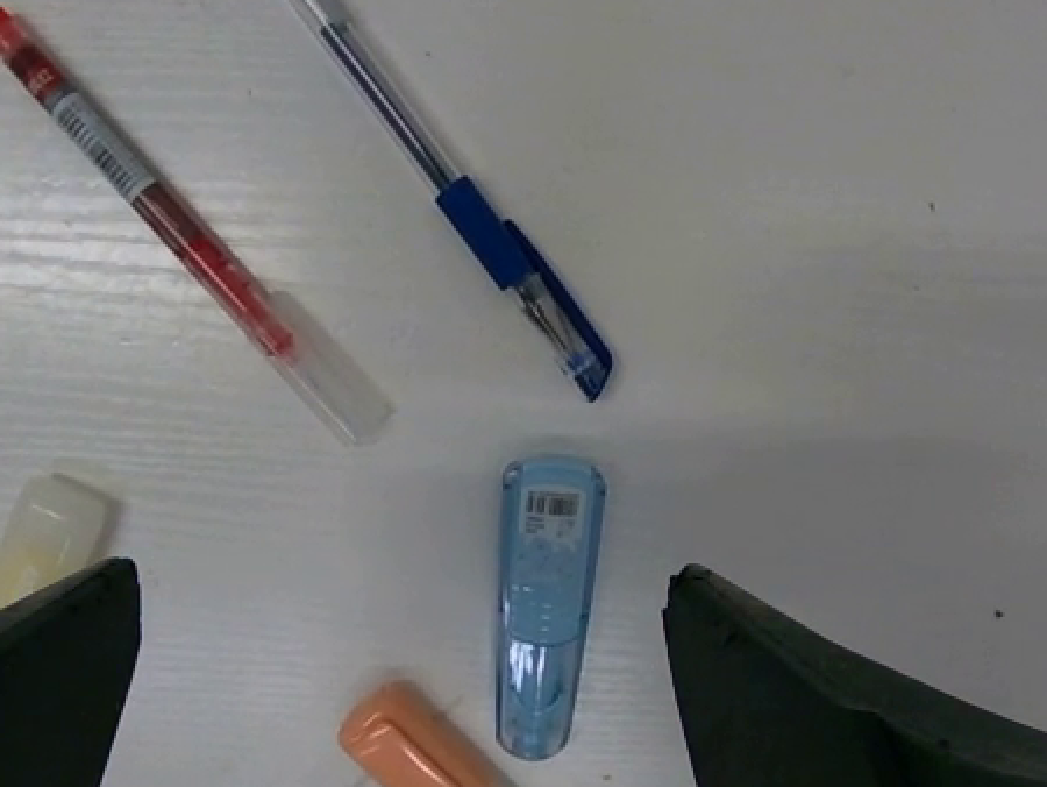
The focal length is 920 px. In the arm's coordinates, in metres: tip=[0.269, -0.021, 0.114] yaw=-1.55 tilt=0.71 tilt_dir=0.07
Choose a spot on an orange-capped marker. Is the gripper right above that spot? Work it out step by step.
Orange-capped marker: at (406, 746)
Going straight down, the gripper lands at: (433, 478)
Offset right in the picture ≈ -0.007 m
Offset up in the picture ≈ -0.071 m
Picture right, in the arm's axes = (cos(yaw), sin(yaw)) = (cos(-1.55), sin(-1.55)) = (0.021, -1.000)
Picture up, in the arm's axes = (-sin(yaw), cos(yaw)) = (1.000, 0.021)
Move = offset right × picture right + offset up × picture up = -0.007 × (0.021, -1.000) + (-0.071) × (1.000, 0.021) = (-0.071, 0.006) m
Goal = tip + move = (0.269, -0.021) + (-0.071, 0.006) = (0.198, -0.015) m
Length of the move = √((-0.071)² + 0.006²) = 0.071 m
Lined up (within 0.02 m)? 0.071 ≥ 0.02, so no
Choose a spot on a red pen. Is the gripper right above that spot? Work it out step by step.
Red pen: at (312, 366)
Going straight down, the gripper lands at: (433, 478)
Offset right in the picture ≈ -0.032 m
Offset up in the picture ≈ 0.031 m
Picture right, in the arm's axes = (cos(yaw), sin(yaw)) = (cos(-1.55), sin(-1.55)) = (0.021, -1.000)
Picture up, in the arm's axes = (-sin(yaw), cos(yaw)) = (1.000, 0.021)
Move = offset right × picture right + offset up × picture up = -0.032 × (0.021, -1.000) + 0.031 × (1.000, 0.021) = (0.030, 0.033) m
Goal = tip + move = (0.269, -0.021) + (0.030, 0.033) = (0.299, 0.012) m
Length of the move = √(0.030² + 0.033²) = 0.045 m
Lined up (within 0.02 m)? 0.045 ≥ 0.02, so no
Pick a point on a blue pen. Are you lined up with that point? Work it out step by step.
Blue pen: at (515, 264)
Going straight down, the gripper lands at: (433, 478)
Offset right in the picture ≈ 0.021 m
Offset up in the picture ≈ 0.057 m
Picture right, in the arm's axes = (cos(yaw), sin(yaw)) = (cos(-1.55), sin(-1.55)) = (0.021, -1.000)
Picture up, in the arm's axes = (-sin(yaw), cos(yaw)) = (1.000, 0.021)
Move = offset right × picture right + offset up × picture up = 0.021 × (0.021, -1.000) + 0.057 × (1.000, 0.021) = (0.057, -0.020) m
Goal = tip + move = (0.269, -0.021) + (0.057, -0.020) = (0.326, -0.041) m
Length of the move = √(0.057² + (-0.020)²) = 0.060 m
Lined up (within 0.02 m)? 0.060 ≥ 0.02, so no
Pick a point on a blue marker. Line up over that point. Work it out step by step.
Blue marker: at (550, 494)
Going straight down, the gripper lands at: (433, 478)
Offset right in the picture ≈ 0.031 m
Offset up in the picture ≈ -0.002 m
Picture right, in the arm's axes = (cos(yaw), sin(yaw)) = (cos(-1.55), sin(-1.55)) = (0.021, -1.000)
Picture up, in the arm's axes = (-sin(yaw), cos(yaw)) = (1.000, 0.021)
Move = offset right × picture right + offset up × picture up = 0.031 × (0.021, -1.000) + (-0.002) × (1.000, 0.021) = (-0.001, -0.031) m
Goal = tip + move = (0.269, -0.021) + (-0.001, -0.031) = (0.268, -0.052) m
Length of the move = √((-0.001)² + (-0.031)²) = 0.031 m
Lined up before moving (within 0.02 m)? 0.031 ≥ 0.02, so no
